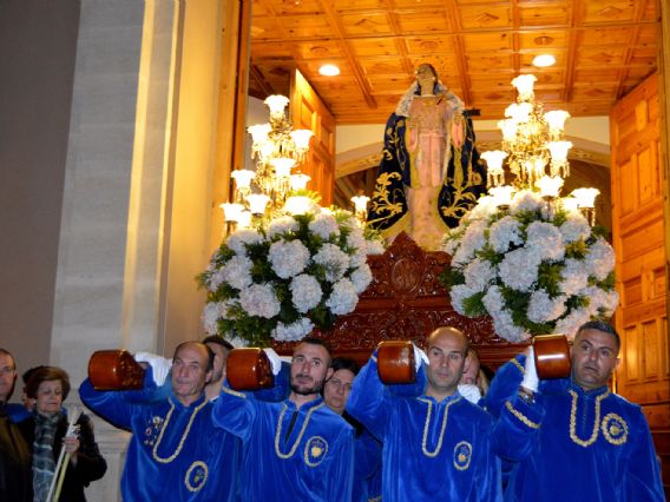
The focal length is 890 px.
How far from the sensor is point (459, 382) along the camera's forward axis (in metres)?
3.92

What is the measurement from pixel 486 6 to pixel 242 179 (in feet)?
14.9

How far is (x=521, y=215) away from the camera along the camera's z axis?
4.98 meters

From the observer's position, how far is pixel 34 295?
230 inches

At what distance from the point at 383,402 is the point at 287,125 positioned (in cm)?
374

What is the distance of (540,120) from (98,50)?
11.0ft

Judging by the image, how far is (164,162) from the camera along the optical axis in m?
5.97

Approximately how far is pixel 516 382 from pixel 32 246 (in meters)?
3.74

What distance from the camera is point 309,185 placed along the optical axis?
37.2 feet

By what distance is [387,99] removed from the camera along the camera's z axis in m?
12.5

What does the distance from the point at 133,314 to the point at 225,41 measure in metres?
2.71

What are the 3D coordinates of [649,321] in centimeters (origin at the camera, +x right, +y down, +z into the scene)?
(338, 76, 951)

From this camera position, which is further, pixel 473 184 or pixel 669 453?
pixel 669 453

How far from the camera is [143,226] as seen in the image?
19.3ft

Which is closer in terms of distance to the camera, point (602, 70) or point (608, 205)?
point (602, 70)

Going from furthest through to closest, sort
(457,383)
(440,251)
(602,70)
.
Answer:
1. (602,70)
2. (440,251)
3. (457,383)

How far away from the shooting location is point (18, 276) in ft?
19.4

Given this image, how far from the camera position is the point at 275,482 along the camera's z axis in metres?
3.78

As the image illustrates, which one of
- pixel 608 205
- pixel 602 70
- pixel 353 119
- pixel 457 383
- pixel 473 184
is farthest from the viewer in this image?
pixel 608 205

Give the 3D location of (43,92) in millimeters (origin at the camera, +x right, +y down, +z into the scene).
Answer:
(-2053, -1116, 6238)

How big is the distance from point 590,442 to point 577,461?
92mm

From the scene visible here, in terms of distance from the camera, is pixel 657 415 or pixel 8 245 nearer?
pixel 8 245

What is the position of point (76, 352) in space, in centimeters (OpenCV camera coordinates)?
(-161, 64, 553)
